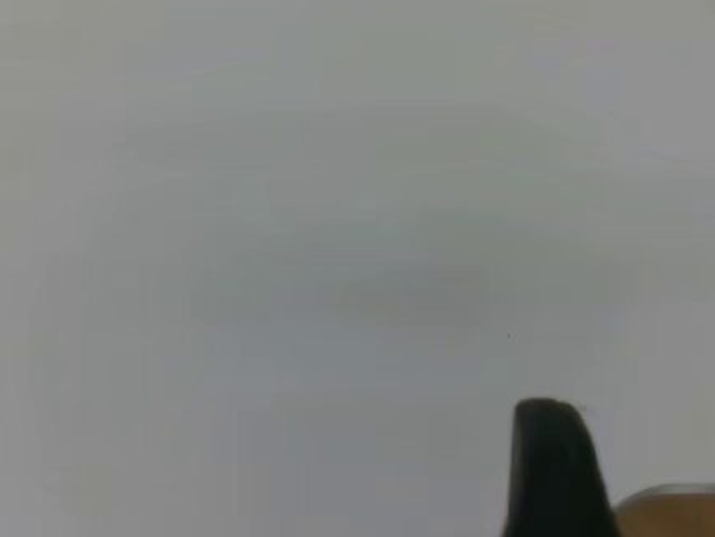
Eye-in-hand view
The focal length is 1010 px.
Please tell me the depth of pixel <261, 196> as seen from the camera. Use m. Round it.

0.52 metres

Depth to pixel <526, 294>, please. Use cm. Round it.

49 centimetres

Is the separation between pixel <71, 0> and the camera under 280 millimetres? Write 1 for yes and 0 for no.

0

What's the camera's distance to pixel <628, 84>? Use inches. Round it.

21 inches

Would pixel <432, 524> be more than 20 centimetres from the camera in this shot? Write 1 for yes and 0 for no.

1

